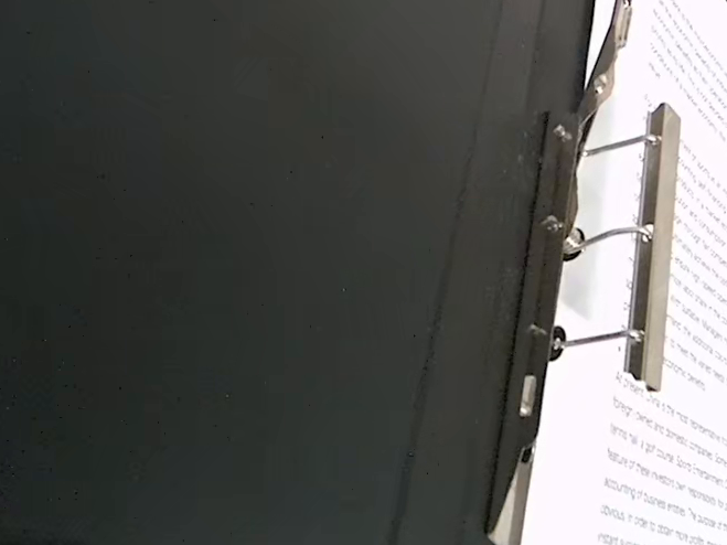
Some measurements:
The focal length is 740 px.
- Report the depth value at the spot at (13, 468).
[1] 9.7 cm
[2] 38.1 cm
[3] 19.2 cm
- 1
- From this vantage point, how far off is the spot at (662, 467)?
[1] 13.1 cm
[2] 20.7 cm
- 2
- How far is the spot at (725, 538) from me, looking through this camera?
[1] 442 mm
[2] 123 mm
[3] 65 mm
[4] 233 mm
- 4
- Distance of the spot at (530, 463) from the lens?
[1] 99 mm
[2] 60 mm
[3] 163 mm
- 3
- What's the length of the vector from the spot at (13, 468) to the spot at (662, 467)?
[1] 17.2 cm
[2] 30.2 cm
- 1
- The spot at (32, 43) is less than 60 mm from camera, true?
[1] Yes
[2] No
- 2
